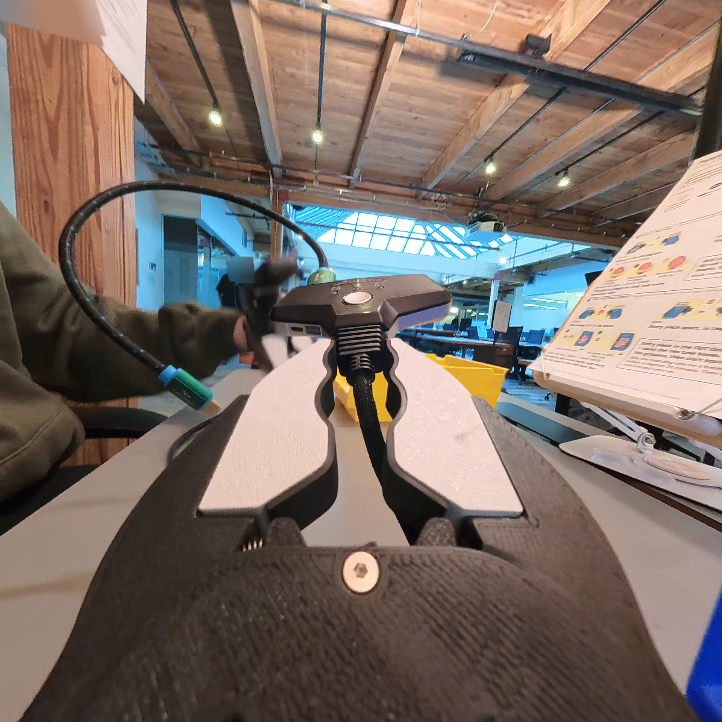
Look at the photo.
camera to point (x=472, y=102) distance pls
3.4 meters.
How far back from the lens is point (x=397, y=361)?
0.1 meters.
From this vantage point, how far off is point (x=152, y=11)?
2.7 meters.
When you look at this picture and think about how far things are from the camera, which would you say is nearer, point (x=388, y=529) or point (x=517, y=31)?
Point (x=388, y=529).
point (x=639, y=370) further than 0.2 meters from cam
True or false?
True.
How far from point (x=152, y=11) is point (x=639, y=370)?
4.5 meters.
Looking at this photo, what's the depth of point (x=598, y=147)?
4.0 meters.
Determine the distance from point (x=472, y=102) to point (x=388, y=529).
4.6 meters.
